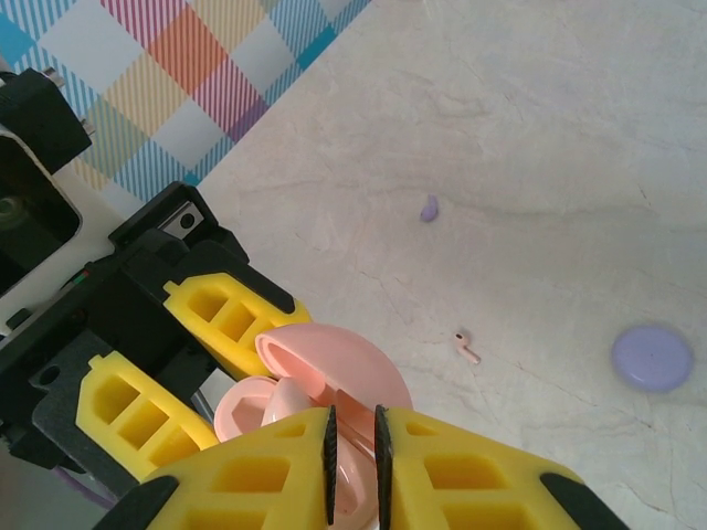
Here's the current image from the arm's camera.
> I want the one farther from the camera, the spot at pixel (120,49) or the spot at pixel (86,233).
spot at pixel (120,49)
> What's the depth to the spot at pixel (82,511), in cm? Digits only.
50.7
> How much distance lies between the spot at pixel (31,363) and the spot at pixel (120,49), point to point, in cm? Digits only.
58.4
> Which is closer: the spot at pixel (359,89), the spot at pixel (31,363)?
spot at pixel (31,363)
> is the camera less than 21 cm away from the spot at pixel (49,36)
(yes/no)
no
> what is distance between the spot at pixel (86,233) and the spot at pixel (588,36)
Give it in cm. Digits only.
55.8
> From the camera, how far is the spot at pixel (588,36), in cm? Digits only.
48.8
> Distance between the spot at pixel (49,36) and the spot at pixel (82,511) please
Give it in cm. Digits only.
56.7
